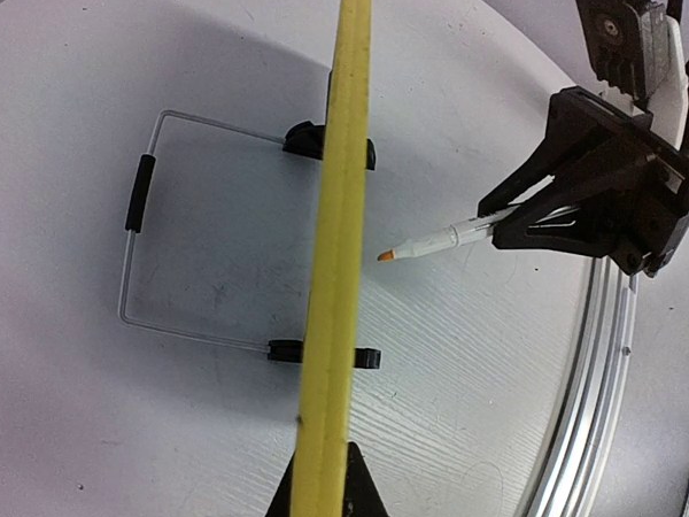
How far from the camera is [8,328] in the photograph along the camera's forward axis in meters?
0.182

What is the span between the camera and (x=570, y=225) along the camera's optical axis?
6.98 inches

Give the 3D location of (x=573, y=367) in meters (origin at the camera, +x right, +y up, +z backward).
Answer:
(0.239, -0.113, -0.350)

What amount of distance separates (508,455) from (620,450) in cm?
18.4

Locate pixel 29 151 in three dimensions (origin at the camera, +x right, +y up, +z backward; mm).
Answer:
(-231, 79, -215)

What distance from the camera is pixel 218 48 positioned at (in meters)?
0.299

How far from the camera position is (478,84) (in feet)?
1.386

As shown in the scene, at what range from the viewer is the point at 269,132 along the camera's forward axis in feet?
0.958

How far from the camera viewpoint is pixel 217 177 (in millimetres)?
266

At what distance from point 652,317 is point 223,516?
555 millimetres

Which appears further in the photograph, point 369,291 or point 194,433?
point 369,291

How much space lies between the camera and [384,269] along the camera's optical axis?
29.6 centimetres

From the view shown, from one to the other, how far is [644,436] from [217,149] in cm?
56.7

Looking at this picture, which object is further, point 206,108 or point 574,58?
point 574,58

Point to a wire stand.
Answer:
(140, 193)

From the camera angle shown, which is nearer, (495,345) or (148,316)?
(148,316)

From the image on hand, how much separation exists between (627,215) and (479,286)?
0.171 metres

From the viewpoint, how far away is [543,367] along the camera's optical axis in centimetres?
33.3
